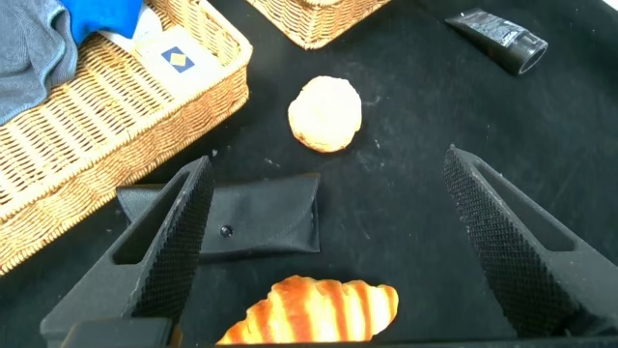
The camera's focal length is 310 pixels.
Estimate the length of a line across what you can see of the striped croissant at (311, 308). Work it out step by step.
True size ~ 12.3 cm
Edges: (247, 310), (396, 307)
Size in pixels = sqrt((396 - 247)**2 + (310 - 307)**2) = 149 px
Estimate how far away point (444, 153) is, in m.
0.363
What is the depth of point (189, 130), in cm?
30.1
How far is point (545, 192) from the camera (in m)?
0.364
